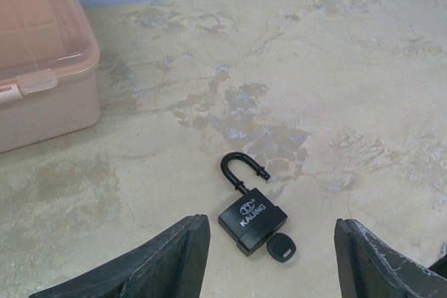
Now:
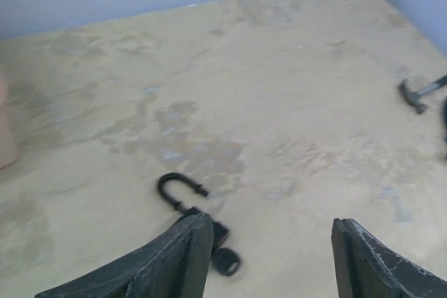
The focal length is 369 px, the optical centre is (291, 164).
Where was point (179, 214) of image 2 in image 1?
[240, 194]
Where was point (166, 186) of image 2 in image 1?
[229, 164]
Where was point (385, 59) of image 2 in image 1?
out of view
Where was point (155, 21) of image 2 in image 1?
[233, 2]
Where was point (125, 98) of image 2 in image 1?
[199, 74]
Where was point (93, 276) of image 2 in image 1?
on the gripper
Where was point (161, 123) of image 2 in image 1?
[230, 102]
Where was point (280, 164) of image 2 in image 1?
[343, 157]
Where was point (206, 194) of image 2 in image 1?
[267, 178]
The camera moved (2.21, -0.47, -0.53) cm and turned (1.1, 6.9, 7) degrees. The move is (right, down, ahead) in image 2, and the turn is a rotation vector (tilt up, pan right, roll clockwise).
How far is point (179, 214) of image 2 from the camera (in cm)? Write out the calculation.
Match in image 1: (240, 194)
Lens distortion: small
With the camera's turn undone = (240, 194) rotated by (-1.1, -6.9, -7) degrees = (198, 211)
Disparity in x = 198 - 179 = 19 px
Pixels from centre = 198 - 291 = -93 px
Depth = (focal length × move right - pixels from centre × move ahead) / disparity = (369 × 2.21 - (-93) × (-0.53)) / 19 = (815.49 - 49.29) / 19 = 766.2 / 19 = 40.3 cm
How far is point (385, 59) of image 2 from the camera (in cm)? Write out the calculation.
Match in image 1: out of view, so can't triangulate
Estimated depth ≈ 66.1 cm
